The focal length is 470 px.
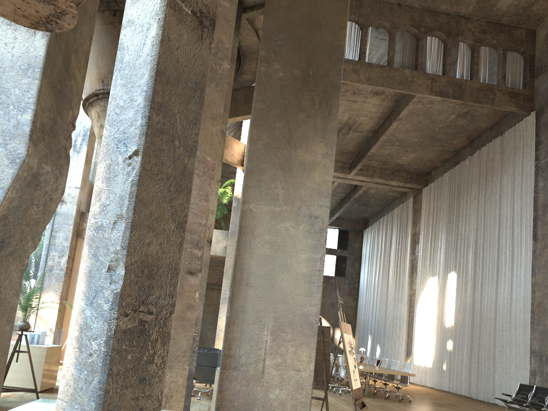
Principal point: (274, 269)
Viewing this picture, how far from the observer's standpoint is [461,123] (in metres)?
16.4

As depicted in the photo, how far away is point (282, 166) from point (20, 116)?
119 inches

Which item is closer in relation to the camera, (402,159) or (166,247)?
(166,247)

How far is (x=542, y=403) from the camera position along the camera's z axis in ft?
34.7

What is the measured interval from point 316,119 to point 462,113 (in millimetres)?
11864

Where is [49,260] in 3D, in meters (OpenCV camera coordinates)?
(-5.69, -0.22, 11.93)

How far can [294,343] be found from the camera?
5.53 meters

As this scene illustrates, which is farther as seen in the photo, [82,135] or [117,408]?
[82,135]

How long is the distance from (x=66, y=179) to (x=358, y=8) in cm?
1122

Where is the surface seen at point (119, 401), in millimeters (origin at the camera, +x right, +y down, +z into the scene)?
(-615, 524, 1868)

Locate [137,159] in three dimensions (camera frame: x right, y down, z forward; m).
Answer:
(-0.57, -0.46, 1.97)

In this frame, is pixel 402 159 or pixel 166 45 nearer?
pixel 166 45

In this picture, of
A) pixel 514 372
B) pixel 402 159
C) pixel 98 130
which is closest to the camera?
pixel 98 130

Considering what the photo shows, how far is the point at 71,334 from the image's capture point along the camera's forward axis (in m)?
2.00

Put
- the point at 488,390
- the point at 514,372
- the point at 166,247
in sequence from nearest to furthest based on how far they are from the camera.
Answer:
1. the point at 166,247
2. the point at 514,372
3. the point at 488,390

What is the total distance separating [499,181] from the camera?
15.1 metres

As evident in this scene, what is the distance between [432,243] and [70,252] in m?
14.0

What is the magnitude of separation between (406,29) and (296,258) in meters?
11.7

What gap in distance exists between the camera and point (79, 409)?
1867 millimetres

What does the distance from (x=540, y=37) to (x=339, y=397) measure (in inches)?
487

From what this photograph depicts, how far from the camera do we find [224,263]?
1767 centimetres

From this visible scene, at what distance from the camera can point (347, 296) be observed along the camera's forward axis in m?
30.0

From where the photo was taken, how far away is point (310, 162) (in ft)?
19.2
